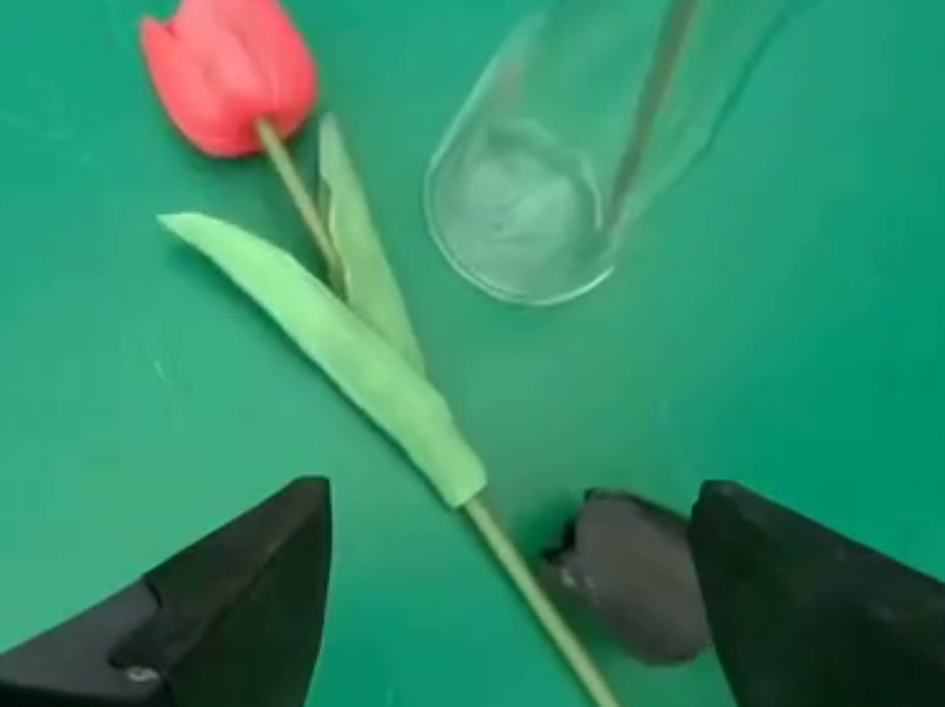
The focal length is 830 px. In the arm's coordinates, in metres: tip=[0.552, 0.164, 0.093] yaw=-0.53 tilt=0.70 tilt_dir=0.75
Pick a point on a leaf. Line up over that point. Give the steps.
Leaf: pixel (374, 376)
Spot straight below the gripper: (366, 574)
Gap right in the image ≈ 0.000 m
Gap up in the image ≈ 0.048 m
Image right, in the arm's axes = (cos(yaw), sin(yaw)) = (cos(-0.53), sin(-0.53)) = (0.863, -0.506)
Image up, in the arm's axes = (-sin(yaw), cos(yaw)) = (0.506, 0.863)
Move = gap right * image right + gap up * image up = 0.000 * (0.863, -0.506) + 0.048 * (0.506, 0.863) = (0.024, 0.041) m
New position = tip + move = (0.552, 0.164) + (0.024, 0.041) = (0.576, 0.205) m
Distance to move = sqrt(0.024^2 + 0.041^2) = 0.048 m
Lined up before moving (within 0.02 m)? 0.048 >= 0.02, so no
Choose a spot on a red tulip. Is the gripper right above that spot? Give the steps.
Red tulip: pixel (228, 52)
Spot straight below the gripper: (366, 574)
Gap right in the image ≈ -0.042 m
Gap up in the image ≈ 0.127 m
Image right, in the arm's axes = (cos(yaw), sin(yaw)) = (cos(-0.53), sin(-0.53)) = (0.863, -0.506)
Image up, in the arm's axes = (-sin(yaw), cos(yaw)) = (0.506, 0.863)
Move = gap right * image right + gap up * image up = -0.042 * (0.863, -0.506) + 0.127 * (0.506, 0.863) = (0.028, 0.131) m
New position = tip + move = (0.552, 0.164) + (0.028, 0.131) = (0.580, 0.295) m
Distance to move = sqrt(0.028^2 + 0.131^2) = 0.134 m
Lined up (within 0.02 m)? 0.134 >= 0.02, so no
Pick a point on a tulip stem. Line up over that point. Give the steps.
Tulip stem: pixel (261, 123)
Spot straight below the gripper: (366, 574)
Gap right in the image ≈ -0.032 m
Gap up in the image ≈ 0.111 m
Image right, in the arm's axes = (cos(yaw), sin(yaw)) = (cos(-0.53), sin(-0.53)) = (0.863, -0.506)
Image up, in the arm's axes = (-sin(yaw), cos(yaw)) = (0.506, 0.863)
Move = gap right * image right + gap up * image up = -0.032 * (0.863, -0.506) + 0.111 * (0.506, 0.863) = (0.029, 0.112) m
New position = tip + move = (0.552, 0.164) + (0.029, 0.112) = (0.581, 0.276) m
Distance to move = sqrt(0.029^2 + 0.112^2) = 0.116 m
Lined up before moving (within 0.02 m)? 0.116 >= 0.02, so no
